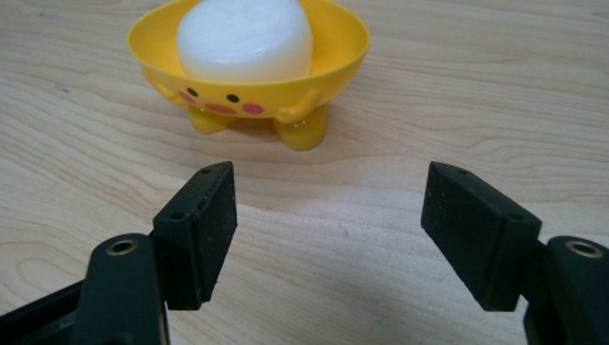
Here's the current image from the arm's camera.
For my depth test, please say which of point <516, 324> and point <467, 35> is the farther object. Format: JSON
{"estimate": "point <467, 35>"}
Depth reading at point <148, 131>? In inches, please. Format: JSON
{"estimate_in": 7.9}
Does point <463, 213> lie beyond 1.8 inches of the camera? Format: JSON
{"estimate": true}
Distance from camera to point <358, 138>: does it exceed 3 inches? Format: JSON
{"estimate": true}
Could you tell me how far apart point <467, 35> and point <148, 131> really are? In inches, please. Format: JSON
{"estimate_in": 8.9}
